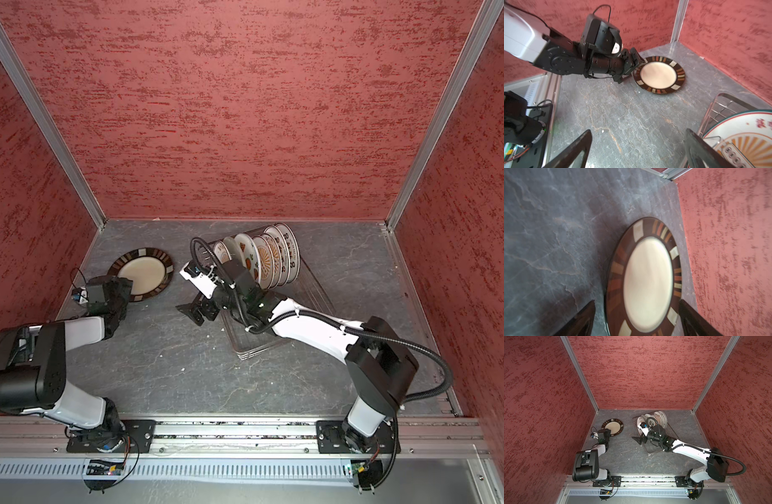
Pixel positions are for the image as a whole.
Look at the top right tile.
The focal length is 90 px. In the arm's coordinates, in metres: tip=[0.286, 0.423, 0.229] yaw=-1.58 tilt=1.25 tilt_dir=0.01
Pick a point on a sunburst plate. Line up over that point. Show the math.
Sunburst plate: at (743, 145)
Where the gripper would land: (639, 163)
Error right in the picture ~ 0.191 m
Error up in the picture ~ 0.012 m
Picture right, in the arm's axes = (cos(yaw), sin(yaw)) = (cos(-1.58), sin(-1.58)) = (-0.009, -1.000)
Picture up, in the arm's axes = (-sin(yaw), cos(yaw)) = (1.000, -0.009)
Move = error right * picture right + error up * picture up = 0.191 * (-0.009, -1.000) + 0.012 * (1.000, -0.009) = (0.010, -0.191) m
Goal = tip + move = (0.286, 0.423) + (0.010, -0.191) = (0.296, 0.232) m
Distance to move = sqrt(0.010**2 + (-0.191)**2) = 0.191 m
Lined up already (within 0.02 m)? 0.191 >= 0.02, so no
